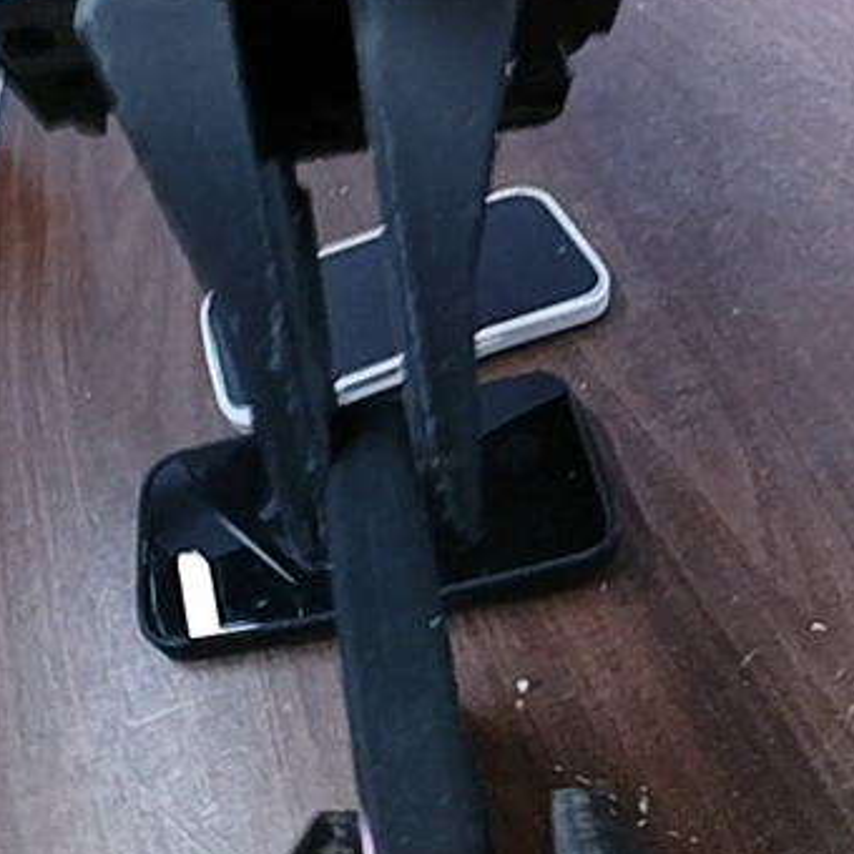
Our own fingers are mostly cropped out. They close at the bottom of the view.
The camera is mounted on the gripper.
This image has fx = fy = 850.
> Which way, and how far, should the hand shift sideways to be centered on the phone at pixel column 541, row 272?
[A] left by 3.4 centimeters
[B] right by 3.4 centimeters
B
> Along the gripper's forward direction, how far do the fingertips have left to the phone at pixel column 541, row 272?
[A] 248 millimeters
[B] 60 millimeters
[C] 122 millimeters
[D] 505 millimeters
A
